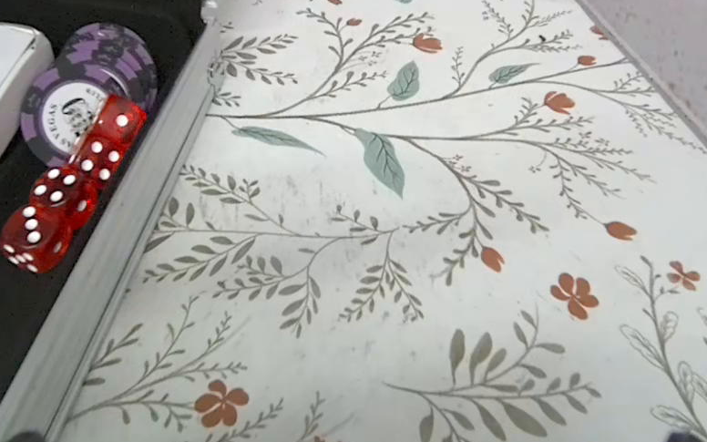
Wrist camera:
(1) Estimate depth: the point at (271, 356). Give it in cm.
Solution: 20.8 cm or so.
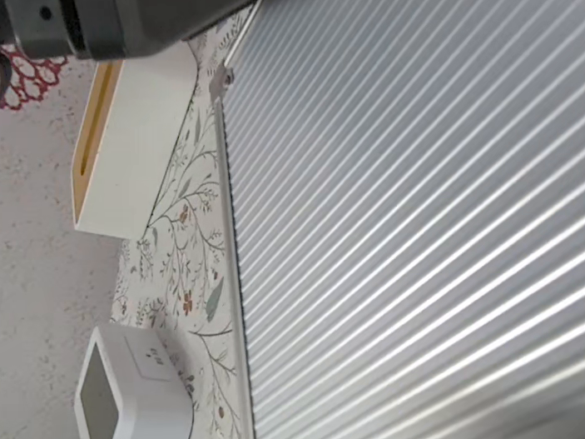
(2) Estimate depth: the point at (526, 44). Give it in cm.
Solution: 11.2 cm or so.
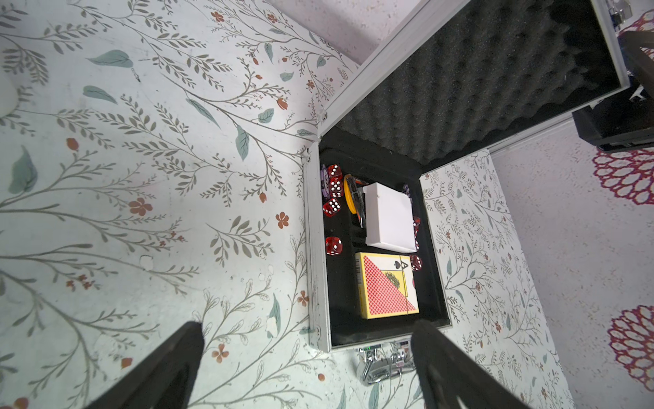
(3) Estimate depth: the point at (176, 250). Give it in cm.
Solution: 18.5 cm or so.
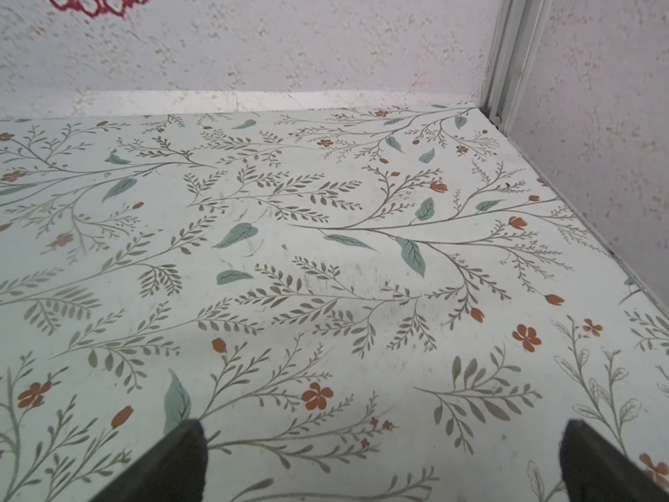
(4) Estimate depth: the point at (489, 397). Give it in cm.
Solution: 18.6 cm or so.
